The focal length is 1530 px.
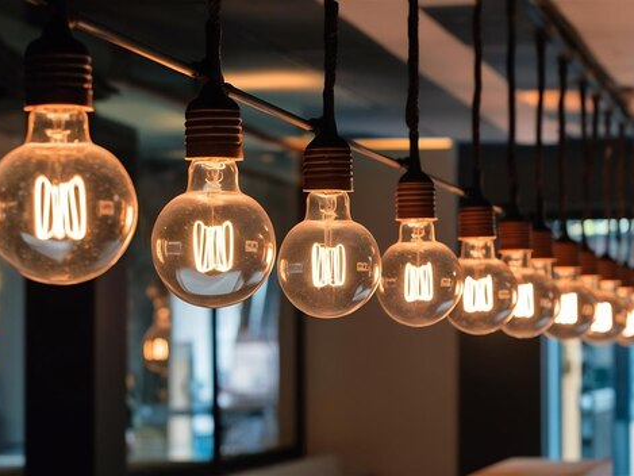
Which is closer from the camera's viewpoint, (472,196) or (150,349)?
(472,196)

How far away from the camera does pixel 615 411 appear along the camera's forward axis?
1161cm

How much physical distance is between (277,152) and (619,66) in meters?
2.33

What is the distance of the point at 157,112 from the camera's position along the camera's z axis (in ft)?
20.3

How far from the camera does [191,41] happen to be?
19.3 ft

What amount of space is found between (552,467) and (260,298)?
282 cm

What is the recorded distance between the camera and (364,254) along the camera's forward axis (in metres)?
2.24

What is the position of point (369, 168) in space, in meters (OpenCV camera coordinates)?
(0.32, -0.42, 9.24)

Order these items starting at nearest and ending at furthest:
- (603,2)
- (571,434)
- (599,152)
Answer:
(603,2) < (599,152) < (571,434)

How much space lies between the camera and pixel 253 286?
1.85 meters

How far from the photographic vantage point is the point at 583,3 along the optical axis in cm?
514

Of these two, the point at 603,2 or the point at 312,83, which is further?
the point at 312,83

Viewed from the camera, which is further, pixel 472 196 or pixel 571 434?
pixel 571 434

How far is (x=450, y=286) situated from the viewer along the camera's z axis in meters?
2.69

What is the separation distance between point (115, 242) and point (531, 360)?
765 cm

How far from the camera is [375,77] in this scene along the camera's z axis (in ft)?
22.3

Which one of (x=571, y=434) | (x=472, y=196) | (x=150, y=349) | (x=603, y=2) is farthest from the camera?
(x=571, y=434)

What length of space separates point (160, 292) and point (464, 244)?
3.23 m

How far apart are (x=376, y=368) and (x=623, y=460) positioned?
3065 millimetres

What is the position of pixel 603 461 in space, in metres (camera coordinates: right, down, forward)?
(1.18, 0.92, 6.29)

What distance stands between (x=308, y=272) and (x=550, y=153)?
6.89m

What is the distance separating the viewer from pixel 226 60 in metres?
6.47

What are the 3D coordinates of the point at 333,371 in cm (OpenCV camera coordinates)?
(10, 80, 915)
